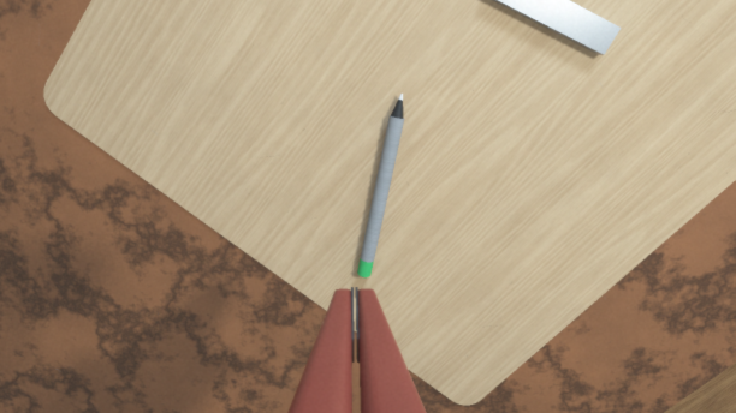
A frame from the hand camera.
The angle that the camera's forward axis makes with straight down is 20 deg.
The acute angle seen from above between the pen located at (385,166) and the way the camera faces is 10 deg.
